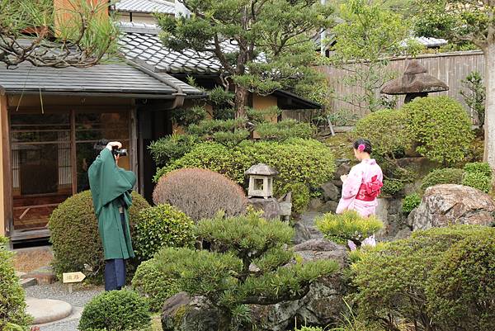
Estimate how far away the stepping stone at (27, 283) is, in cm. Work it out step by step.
Opposite edges: (20, 284), (37, 280)
Physical size ≈ 24.9 cm
Size in pixels = √((37 − 20)² + (284 − 280)²) = 17 px
Focal length ≈ 650 px
Distance = focal length × physical size ÷ size in pixels = 650 × 24.9 ÷ 17 = 952.1 cm
